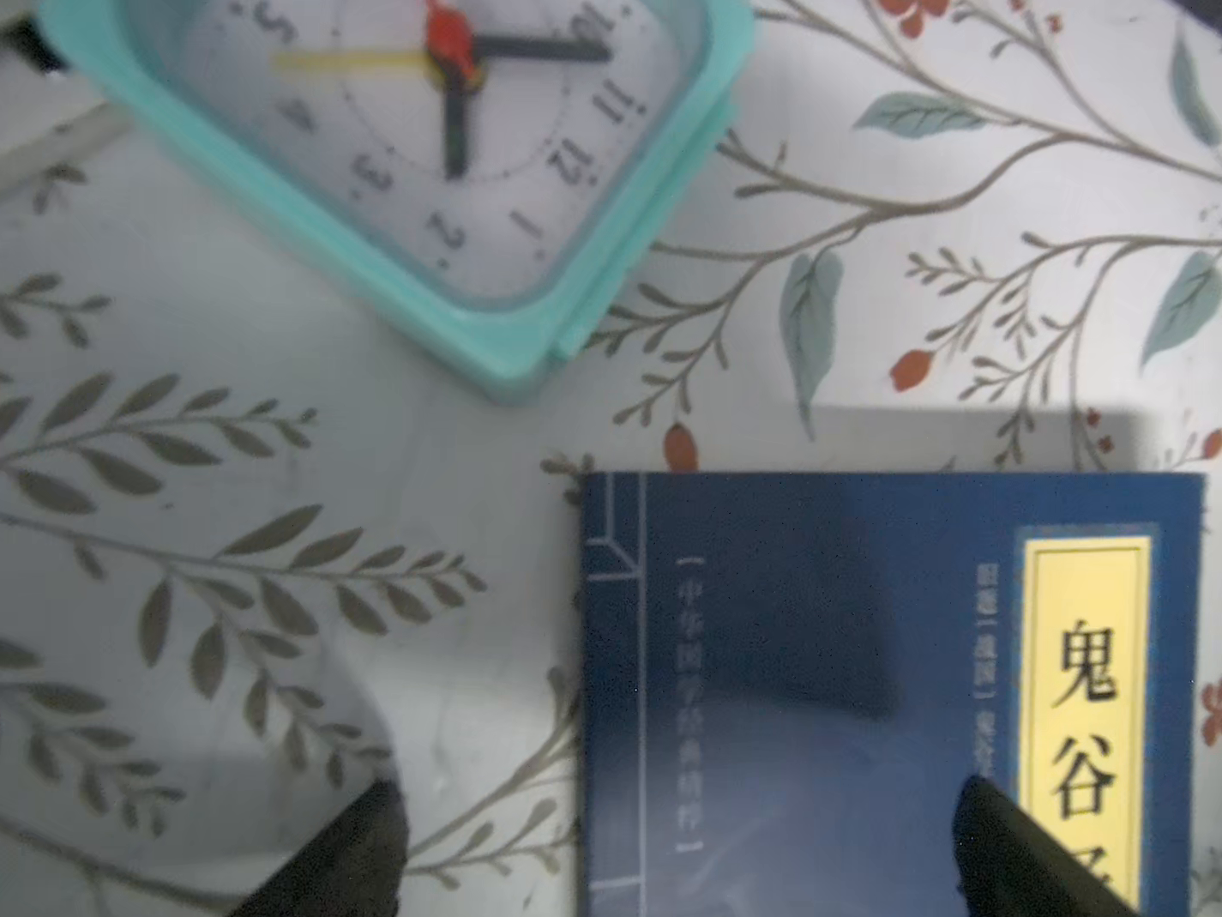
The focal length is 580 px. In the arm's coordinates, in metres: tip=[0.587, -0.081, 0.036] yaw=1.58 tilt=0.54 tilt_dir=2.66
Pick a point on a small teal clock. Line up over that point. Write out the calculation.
Small teal clock: at (462, 126)
Spot straight below the gripper: (668, 790)
Offset right in the image: about -0.032 m
Offset up in the image: about 0.092 m
Image right, in the arm's axes = (cos(yaw), sin(yaw)) = (cos(1.58), sin(1.58)) = (-0.009, 1.000)
Image up, in the arm's axes = (-sin(yaw), cos(yaw)) = (-1.000, -0.009)
Move = offset right * image right + offset up * image up = -0.032 * (-0.009, 1.000) + 0.092 * (-1.000, -0.009) = (-0.092, -0.033) m
New position = tip + move = (0.587, -0.081) + (-0.092, -0.033) = (0.495, -0.114) m
Length of the move = sqrt((-0.092)^2 + (-0.033)^2) = 0.098 m
Already lined up (within 0.02 m)? 0.098 >= 0.02, so no
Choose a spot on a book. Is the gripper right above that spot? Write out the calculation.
Book: at (851, 641)
Spot straight below the gripper: (668, 790)
Offset right in the image: about 0.034 m
Offset up in the image: about 0.023 m
Image right, in the arm's axes = (cos(yaw), sin(yaw)) = (cos(1.58), sin(1.58)) = (-0.009, 1.000)
Image up, in the arm's axes = (-sin(yaw), cos(yaw)) = (-1.000, -0.009)
Move = offset right * image right + offset up * image up = 0.034 * (-0.009, 1.000) + 0.023 * (-1.000, -0.009) = (-0.023, 0.034) m
New position = tip + move = (0.587, -0.081) + (-0.023, 0.034) = (0.564, -0.047) m
Length of the move = sqrt((-0.023)^2 + 0.034^2) = 0.041 m
Lined up (within 0.02 m)? 0.041 >= 0.02, so no
